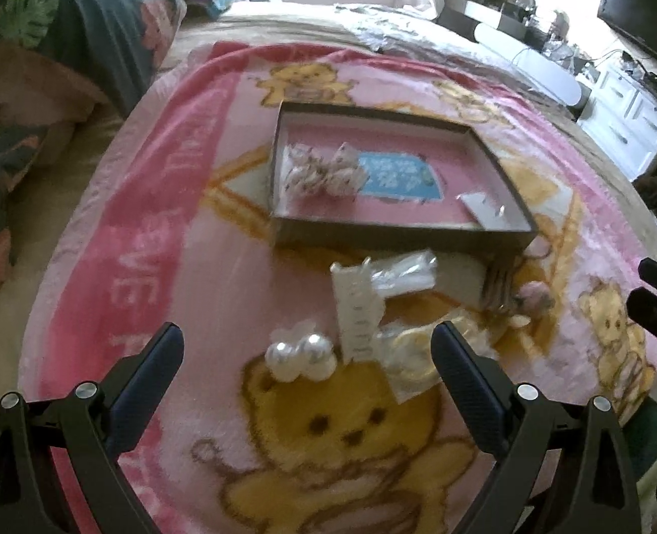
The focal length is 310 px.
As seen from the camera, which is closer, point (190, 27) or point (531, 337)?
point (531, 337)

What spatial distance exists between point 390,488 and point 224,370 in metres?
0.147

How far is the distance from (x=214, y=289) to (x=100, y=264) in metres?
0.124

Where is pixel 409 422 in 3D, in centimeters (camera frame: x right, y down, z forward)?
(6.0, 11.3, 20.0)

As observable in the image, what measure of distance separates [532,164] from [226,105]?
55.4 cm

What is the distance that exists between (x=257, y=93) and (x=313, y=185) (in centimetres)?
29.0

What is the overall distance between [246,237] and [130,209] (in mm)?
143

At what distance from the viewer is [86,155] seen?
34.7 centimetres

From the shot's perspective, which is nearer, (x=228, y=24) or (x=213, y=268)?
(x=213, y=268)

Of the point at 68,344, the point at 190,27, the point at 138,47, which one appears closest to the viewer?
the point at 68,344

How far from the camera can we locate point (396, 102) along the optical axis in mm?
509

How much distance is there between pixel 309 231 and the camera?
10.57 inches

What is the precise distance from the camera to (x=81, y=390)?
0.199ft

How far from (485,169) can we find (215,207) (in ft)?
1.213

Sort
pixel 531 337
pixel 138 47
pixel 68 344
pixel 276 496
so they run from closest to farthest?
1. pixel 276 496
2. pixel 68 344
3. pixel 531 337
4. pixel 138 47

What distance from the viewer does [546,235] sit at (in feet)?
1.173

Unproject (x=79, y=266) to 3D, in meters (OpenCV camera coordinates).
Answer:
(-0.241, 0.005, 0.232)

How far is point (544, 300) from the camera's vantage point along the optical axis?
25.1cm

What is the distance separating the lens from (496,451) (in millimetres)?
62

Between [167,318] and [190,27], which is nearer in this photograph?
[167,318]

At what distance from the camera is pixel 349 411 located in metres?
0.201

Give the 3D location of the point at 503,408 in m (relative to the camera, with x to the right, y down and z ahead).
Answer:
(0.047, 0.038, 0.067)

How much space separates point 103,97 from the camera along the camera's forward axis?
31.3 centimetres
